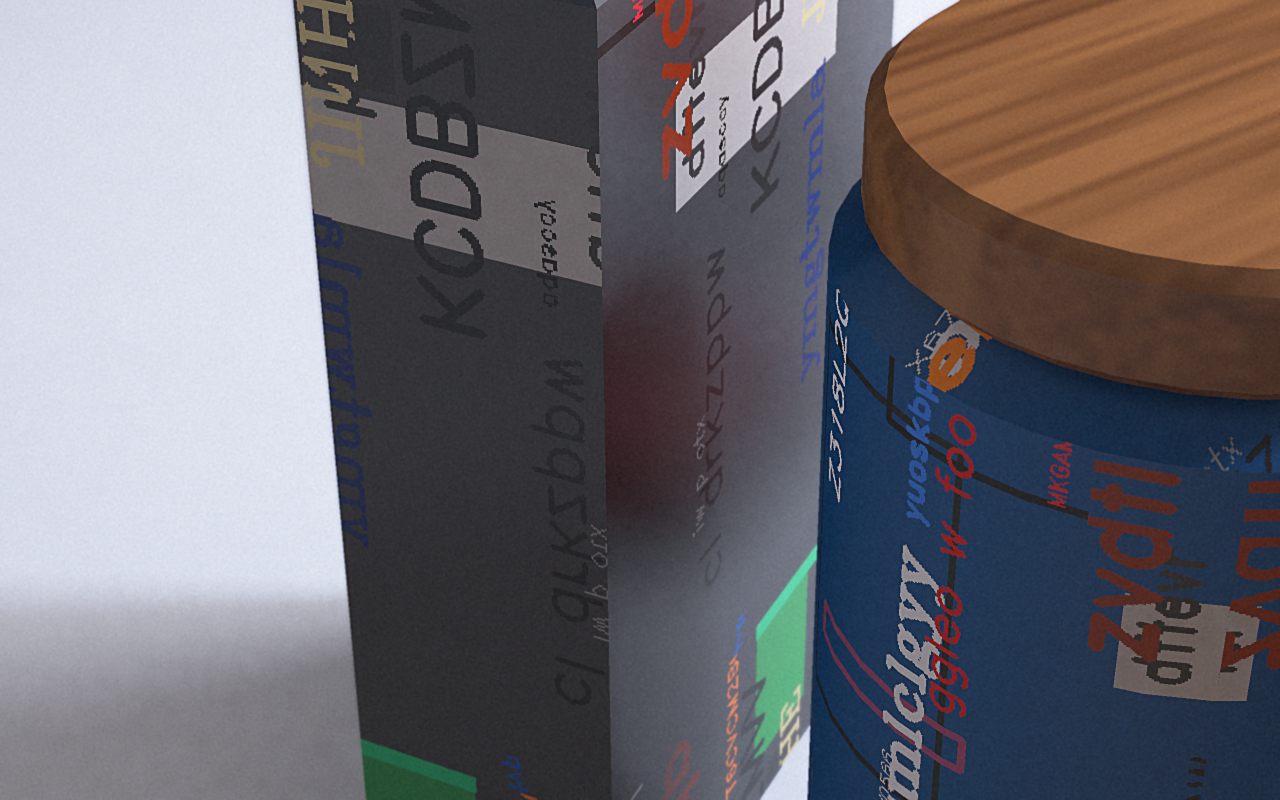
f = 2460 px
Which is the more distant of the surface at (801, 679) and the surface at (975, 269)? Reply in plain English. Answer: Between the surface at (975, 269) and the surface at (801, 679), the one that lies farther from the camera is the surface at (801, 679).
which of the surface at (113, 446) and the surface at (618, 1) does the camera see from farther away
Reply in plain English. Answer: Out of the surface at (113, 446) and the surface at (618, 1), the one further from the camera is the surface at (113, 446).
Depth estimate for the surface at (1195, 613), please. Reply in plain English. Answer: The camera sees the surface at (1195, 613) at a depth of 25.3 cm.
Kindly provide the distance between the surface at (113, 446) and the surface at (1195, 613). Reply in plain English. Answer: The actual distance between the surface at (113, 446) and the surface at (1195, 613) is close to 27.9 cm.
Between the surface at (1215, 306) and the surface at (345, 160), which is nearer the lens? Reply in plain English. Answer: When the surface at (345, 160) and the surface at (1215, 306) are compared by distance to the camera, the closer is the surface at (1215, 306).
